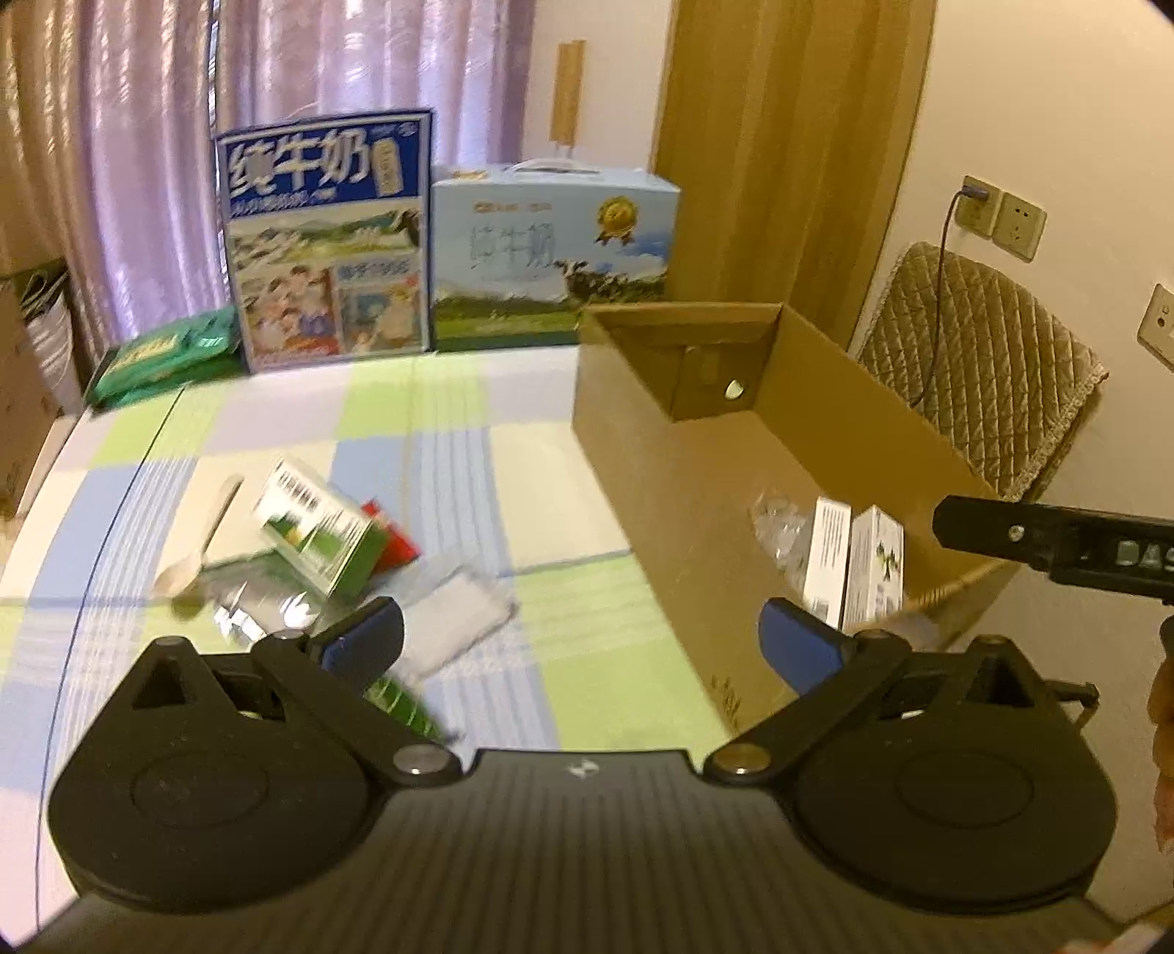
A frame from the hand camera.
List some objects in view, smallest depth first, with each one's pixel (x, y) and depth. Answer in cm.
1. green plastic package: [386, 693]; 27.5 cm
2. clear plastic bag: [255, 598]; 29.3 cm
3. white small box: [823, 588]; 29.4 cm
4. white plastic spoon: [179, 577]; 32.2 cm
5. white small box: [874, 591]; 33.8 cm
6. green and white box: [331, 542]; 33.8 cm
7. white packet: [447, 605]; 36.2 cm
8. red packet: [400, 551]; 38.0 cm
9. clear plastic bag: [784, 531]; 41.9 cm
10. blue milk carton box: [326, 221]; 47.1 cm
11. green plastic package: [205, 346]; 50.0 cm
12. brown cardboard box: [685, 415]; 55.2 cm
13. blue milk carton box: [519, 251]; 55.7 cm
14. quilted beige chair: [1010, 386]; 61.2 cm

